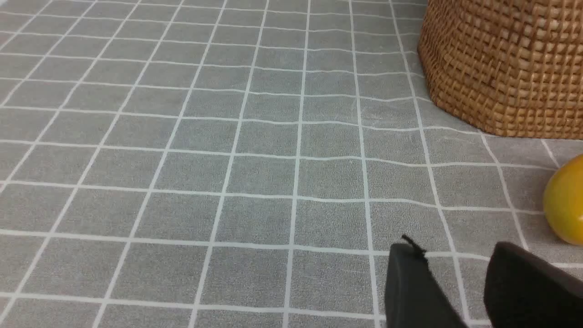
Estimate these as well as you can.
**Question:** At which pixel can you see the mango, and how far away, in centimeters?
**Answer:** (566, 202), 23.1 cm

